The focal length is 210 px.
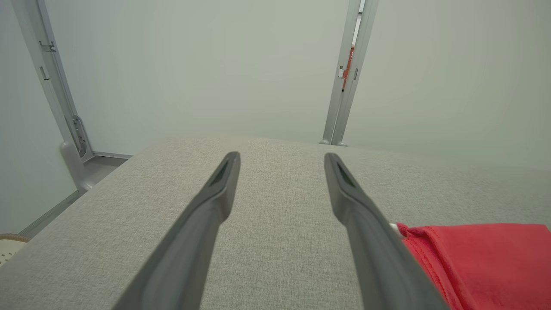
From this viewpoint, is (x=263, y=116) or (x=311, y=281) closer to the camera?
(x=311, y=281)

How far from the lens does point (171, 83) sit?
2.439 ft

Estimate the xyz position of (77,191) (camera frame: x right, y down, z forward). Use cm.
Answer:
(-66.6, 15.4, 67.8)

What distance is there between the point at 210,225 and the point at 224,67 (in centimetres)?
71.4

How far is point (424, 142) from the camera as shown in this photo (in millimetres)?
757

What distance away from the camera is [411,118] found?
0.723 meters

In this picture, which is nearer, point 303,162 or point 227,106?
point 303,162

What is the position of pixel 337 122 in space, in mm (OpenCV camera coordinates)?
(223, -86, 763)

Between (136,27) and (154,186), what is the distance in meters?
0.633

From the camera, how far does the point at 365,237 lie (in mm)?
67

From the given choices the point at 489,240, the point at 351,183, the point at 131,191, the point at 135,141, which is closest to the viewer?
the point at 351,183

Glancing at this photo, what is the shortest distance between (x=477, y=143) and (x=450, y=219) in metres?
0.680

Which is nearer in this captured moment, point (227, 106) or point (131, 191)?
point (131, 191)

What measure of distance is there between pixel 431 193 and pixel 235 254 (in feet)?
1.033

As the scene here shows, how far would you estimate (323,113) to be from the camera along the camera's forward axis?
2.458 feet

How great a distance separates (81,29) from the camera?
67.8 cm

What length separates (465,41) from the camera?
1.987ft

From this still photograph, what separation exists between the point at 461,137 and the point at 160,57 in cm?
109.2

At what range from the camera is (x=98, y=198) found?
0.292 meters

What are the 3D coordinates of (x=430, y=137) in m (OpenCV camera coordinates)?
(0.557, -0.031, 0.747)

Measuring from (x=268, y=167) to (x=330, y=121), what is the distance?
0.467 m

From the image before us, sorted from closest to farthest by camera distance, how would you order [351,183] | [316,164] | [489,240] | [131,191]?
[351,183] → [489,240] → [131,191] → [316,164]

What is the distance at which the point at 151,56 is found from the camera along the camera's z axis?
0.706 m
